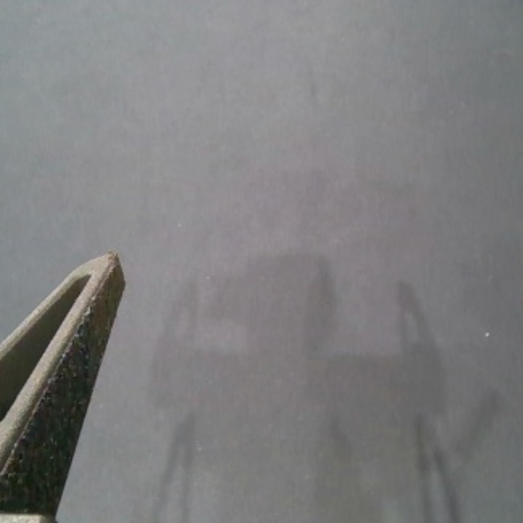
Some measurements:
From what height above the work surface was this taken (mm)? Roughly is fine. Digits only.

235

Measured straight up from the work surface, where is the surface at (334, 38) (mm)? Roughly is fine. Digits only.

0

